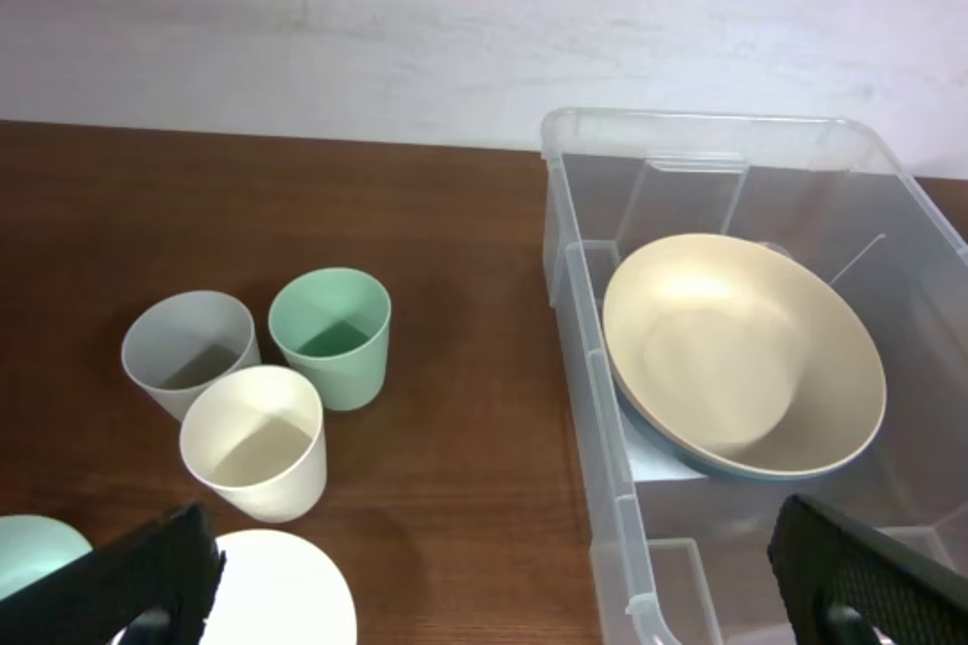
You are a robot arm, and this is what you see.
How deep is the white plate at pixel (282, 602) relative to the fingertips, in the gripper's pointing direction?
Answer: around 15.5 centimetres
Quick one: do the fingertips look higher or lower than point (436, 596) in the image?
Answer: higher
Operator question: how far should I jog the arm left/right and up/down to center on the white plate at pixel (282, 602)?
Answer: 12.4 centimetres left / 21.6 centimetres down
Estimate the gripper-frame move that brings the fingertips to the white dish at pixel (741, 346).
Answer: 19.7 centimetres right / 15.5 centimetres down / 35.0 centimetres forward
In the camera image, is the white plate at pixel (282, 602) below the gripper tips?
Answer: yes
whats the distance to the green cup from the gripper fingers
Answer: around 34.8 centimetres
